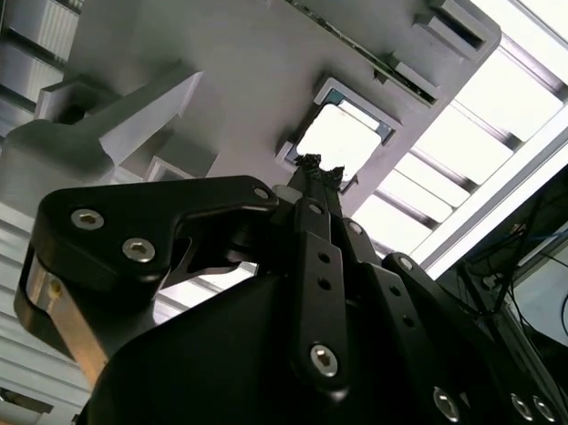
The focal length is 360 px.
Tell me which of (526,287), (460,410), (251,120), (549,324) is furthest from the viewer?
(549,324)

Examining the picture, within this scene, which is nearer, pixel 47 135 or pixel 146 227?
pixel 146 227

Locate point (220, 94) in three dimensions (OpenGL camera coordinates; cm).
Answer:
(-4.1, 7.6, -23.2)

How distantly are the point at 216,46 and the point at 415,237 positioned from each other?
20.2 centimetres

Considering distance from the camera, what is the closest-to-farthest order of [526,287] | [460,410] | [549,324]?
[460,410] → [526,287] → [549,324]

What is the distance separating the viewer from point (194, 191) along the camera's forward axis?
0.101 m

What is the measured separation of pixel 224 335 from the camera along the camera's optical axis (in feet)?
0.224

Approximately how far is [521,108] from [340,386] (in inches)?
9.61

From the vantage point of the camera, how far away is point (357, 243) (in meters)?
0.120

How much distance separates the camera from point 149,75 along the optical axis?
0.748 feet

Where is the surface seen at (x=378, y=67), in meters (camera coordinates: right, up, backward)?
(0.051, 0.078, -0.194)

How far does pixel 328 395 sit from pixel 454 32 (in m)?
0.194

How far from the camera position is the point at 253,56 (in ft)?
0.718

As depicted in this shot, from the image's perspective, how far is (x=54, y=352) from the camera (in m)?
0.393

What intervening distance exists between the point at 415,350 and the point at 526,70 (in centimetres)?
22.2

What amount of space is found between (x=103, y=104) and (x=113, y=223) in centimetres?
19.0

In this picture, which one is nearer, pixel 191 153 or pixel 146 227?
pixel 146 227

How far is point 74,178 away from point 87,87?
14.8 cm

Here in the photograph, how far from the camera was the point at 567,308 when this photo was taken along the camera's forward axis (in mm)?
1253

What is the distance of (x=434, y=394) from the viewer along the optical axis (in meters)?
0.067

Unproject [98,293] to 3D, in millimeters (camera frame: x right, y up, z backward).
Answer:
(-36, -16, -70)

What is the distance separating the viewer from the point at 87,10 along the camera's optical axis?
0.211 meters

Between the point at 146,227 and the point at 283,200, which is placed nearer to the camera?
the point at 146,227
